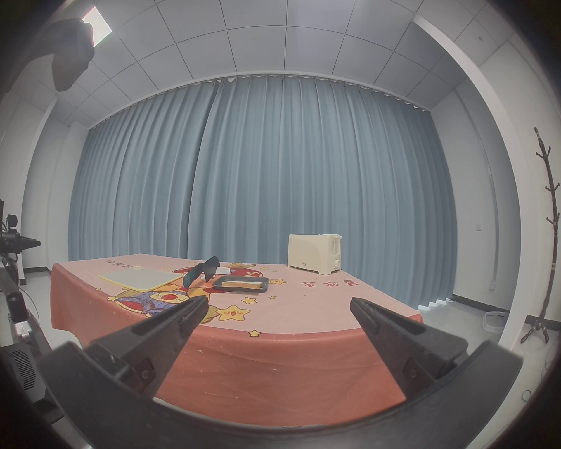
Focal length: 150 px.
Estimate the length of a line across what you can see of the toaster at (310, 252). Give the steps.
Actual size ≈ 23.1 cm
Opposite edges: (288, 252), (340, 254)
Size in the image = √((340 − 288)² + (254 − 252)²) = 52 px
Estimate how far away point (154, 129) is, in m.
1.324
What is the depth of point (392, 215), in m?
1.292
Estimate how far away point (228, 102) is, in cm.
134.4
